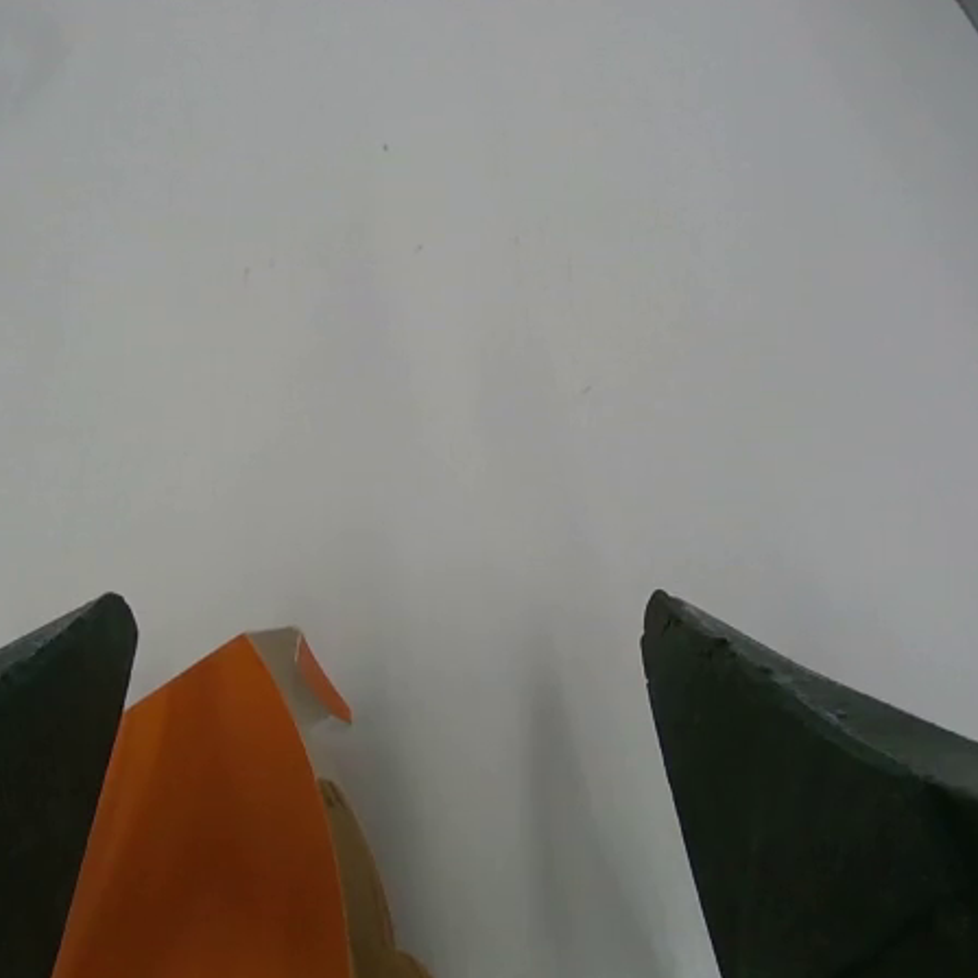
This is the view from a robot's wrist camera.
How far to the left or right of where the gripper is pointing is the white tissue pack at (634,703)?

not in view

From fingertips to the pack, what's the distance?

47 millimetres

